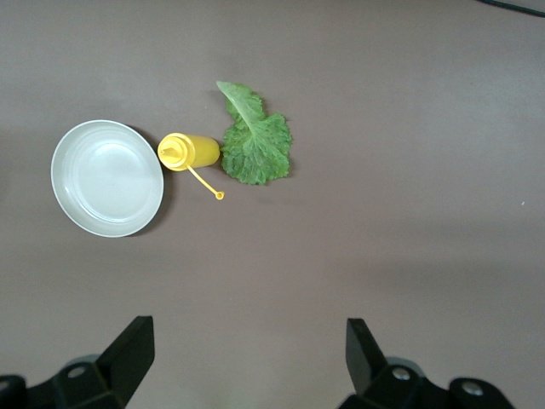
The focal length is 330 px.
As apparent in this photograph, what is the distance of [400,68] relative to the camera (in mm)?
503

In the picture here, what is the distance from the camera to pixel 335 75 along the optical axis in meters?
0.51

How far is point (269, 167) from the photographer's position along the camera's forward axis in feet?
1.76

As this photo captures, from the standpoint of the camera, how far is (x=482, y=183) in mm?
523

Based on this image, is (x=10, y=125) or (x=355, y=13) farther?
(x=10, y=125)

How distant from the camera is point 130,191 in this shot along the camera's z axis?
0.57 m

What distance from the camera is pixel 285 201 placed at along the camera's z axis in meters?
0.56

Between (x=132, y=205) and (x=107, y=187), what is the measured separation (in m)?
0.05

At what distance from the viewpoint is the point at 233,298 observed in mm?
599

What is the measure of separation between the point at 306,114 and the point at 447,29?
0.790 ft

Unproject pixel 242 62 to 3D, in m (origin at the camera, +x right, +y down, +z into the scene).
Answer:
(-0.051, -0.227, 0.520)

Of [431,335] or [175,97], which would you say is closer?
[175,97]

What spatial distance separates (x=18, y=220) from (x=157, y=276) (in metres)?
0.28

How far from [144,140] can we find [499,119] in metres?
0.56

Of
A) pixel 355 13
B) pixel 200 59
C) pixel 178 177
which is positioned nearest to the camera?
pixel 355 13

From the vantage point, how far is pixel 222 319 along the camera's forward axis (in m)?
0.61

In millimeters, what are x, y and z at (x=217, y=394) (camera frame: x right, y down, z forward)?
(-112, 368, 640)
